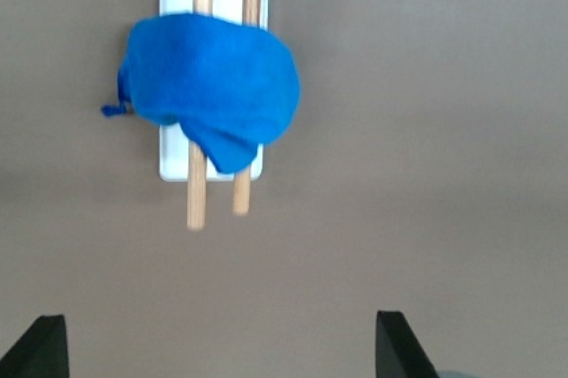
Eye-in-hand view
how far left right up down to get on the towel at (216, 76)

left 2.1 cm / up 7.9 cm

Range to the towel?

38.7 cm

